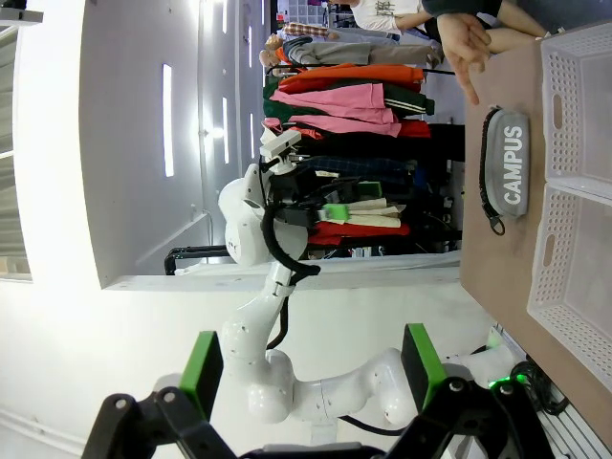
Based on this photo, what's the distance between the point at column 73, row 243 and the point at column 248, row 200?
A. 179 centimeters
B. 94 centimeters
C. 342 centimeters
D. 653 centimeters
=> A. 179 centimeters
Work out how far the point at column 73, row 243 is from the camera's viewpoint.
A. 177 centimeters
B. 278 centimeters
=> A. 177 centimeters
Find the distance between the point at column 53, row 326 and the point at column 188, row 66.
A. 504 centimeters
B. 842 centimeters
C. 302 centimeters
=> C. 302 centimeters
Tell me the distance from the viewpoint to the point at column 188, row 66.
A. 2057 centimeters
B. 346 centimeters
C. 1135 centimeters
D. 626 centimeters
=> B. 346 centimeters
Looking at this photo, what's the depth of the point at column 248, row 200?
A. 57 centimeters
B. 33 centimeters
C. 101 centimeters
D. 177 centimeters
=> A. 57 centimeters
